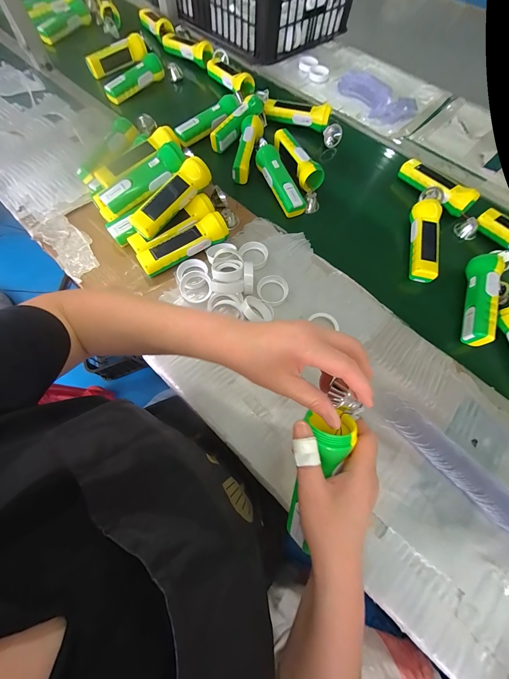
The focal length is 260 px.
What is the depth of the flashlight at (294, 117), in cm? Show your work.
Opposite edges: (264, 112), (329, 117)
Real span ≈ 16.0 cm
Apparent span = √((329 − 264)² + (117 − 112)²) = 65 px
Distance = focal length × real span / apparent span = 260 × 16.0 / 65 = 64.0 cm
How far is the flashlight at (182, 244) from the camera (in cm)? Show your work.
Opposite edges: (142, 268), (225, 222)
Real span ≈ 16.9 cm
Apparent span = √((225 − 142)² + (268 − 222)²) = 95 px
Distance = focal length × real span / apparent span = 260 × 16.9 / 95 = 46.3 cm
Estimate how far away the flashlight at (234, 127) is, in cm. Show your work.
Opposite edges: (212, 148), (262, 99)
Real span ≈ 16.6 cm
Apparent span = √((262 − 212)² + (148 − 99)²) = 70 px
Distance = focal length × real span / apparent span = 260 × 16.6 / 70 = 61.7 cm
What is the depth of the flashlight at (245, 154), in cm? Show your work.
Opposite edges: (255, 114), (240, 185)
Real span ≈ 15.9 cm
Apparent span = √((255 − 240)² + (185 − 114)²) = 73 px
Distance = focal length × real span / apparent span = 260 × 15.9 / 73 = 56.6 cm
